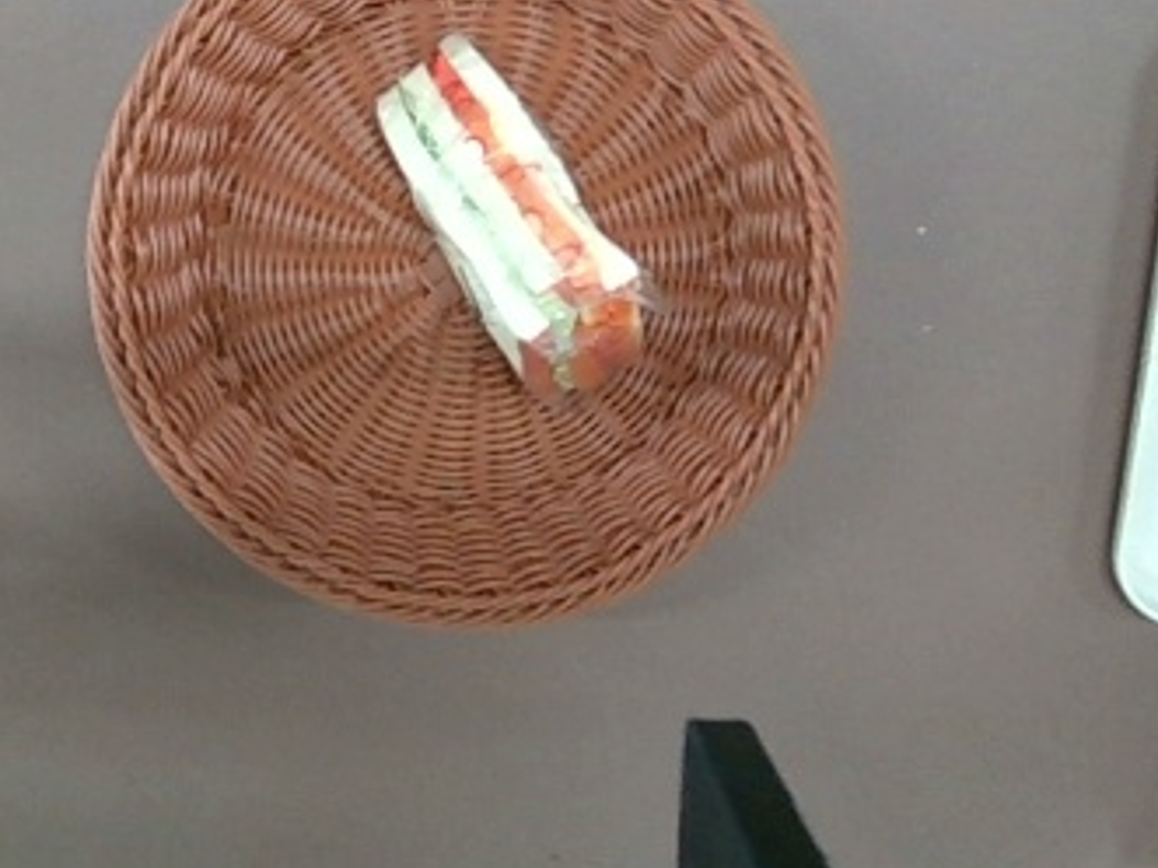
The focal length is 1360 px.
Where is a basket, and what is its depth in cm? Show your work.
Location: (243, 358)
Edges: (89, 252), (841, 252)
Size in pixels = 841 - 89 = 752 px
Physical size: about 29.2 cm
Distance = focal length * physical size / size in pixels = 1360 * 29.2 / 752 = 52.8 cm
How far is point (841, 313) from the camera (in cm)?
53.2
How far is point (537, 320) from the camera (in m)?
0.449
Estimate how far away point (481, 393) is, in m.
0.581
